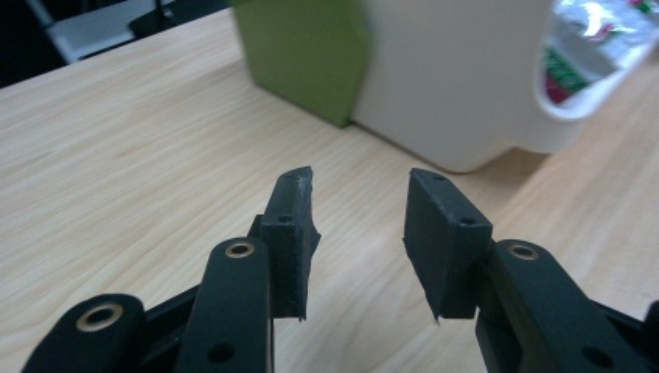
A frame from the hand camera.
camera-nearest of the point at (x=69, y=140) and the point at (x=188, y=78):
the point at (x=69, y=140)
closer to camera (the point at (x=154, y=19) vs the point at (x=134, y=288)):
the point at (x=134, y=288)
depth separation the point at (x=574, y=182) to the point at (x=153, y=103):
121 mm
